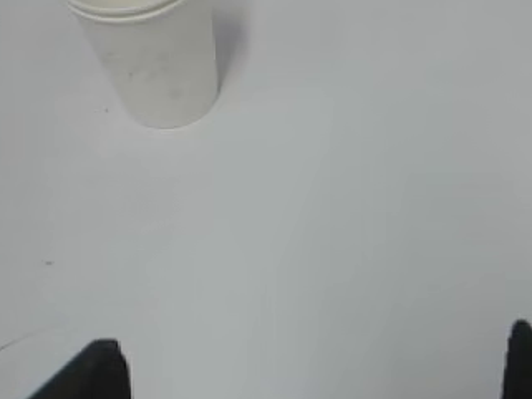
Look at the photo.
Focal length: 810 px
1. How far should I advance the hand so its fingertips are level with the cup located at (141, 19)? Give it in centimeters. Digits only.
26.8
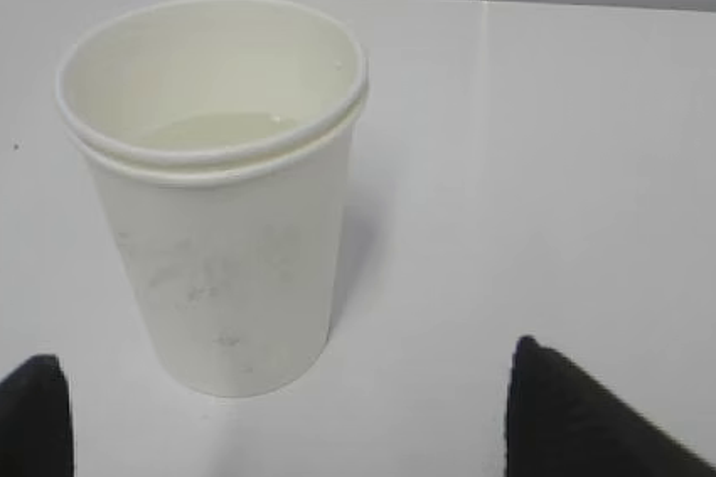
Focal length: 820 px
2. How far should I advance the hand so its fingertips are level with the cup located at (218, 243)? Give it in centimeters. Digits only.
6.5
